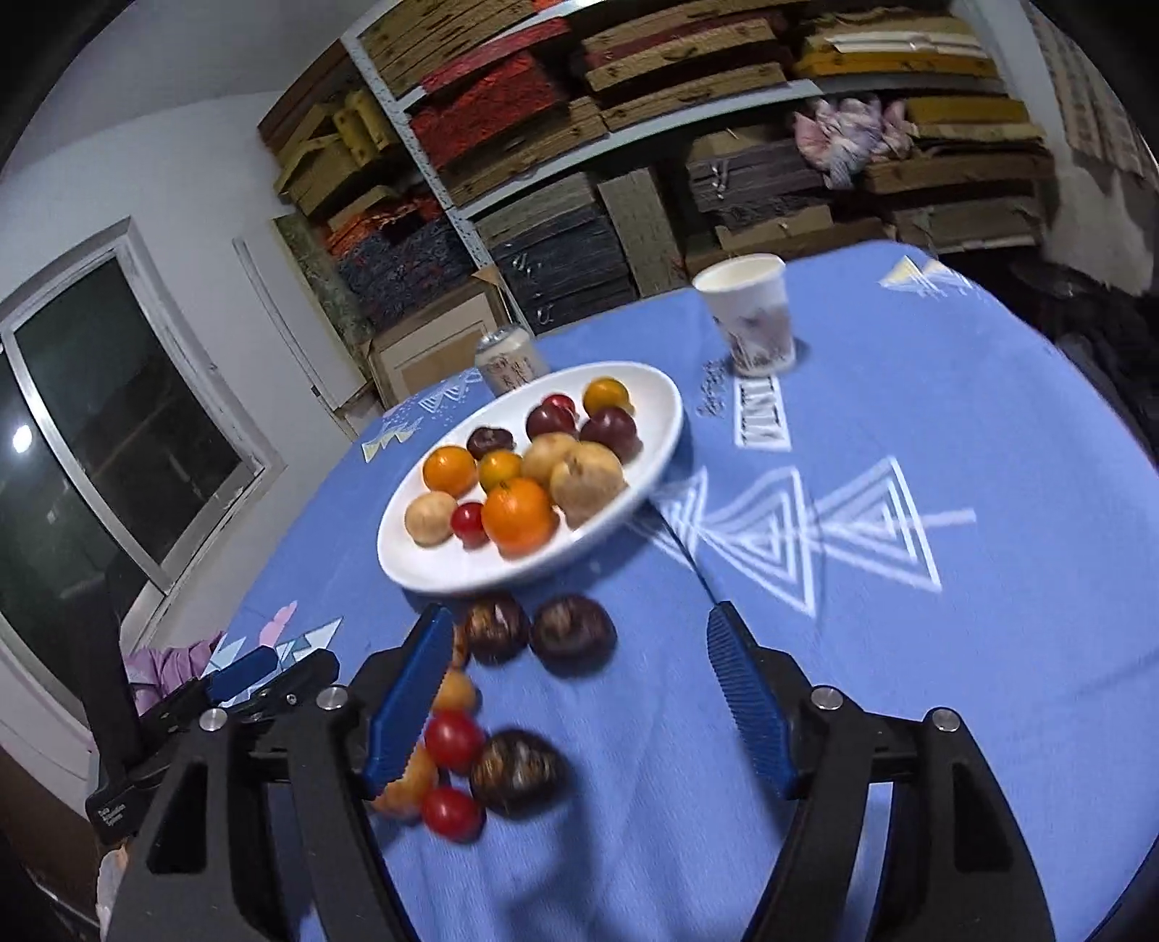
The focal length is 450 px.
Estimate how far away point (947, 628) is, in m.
0.132
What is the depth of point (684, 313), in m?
0.481
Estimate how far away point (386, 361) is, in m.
1.517
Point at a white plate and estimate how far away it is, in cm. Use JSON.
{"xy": [440, 570], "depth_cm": 30.9}
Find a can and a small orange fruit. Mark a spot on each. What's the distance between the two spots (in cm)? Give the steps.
Can: pixel (508, 361), depth ≈ 42.4 cm
Small orange fruit: pixel (521, 521), depth ≈ 26.9 cm
Difference in the image plane ≈ 15.2 cm
Depth difference = 42.4 - 26.9 = 15.5 cm
Straight-line distance = √(difference in the image plane² + depth difference²) = √(15.2² + 15.5²) = 21.7 cm
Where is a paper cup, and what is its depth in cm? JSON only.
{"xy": [746, 296], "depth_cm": 28.1}
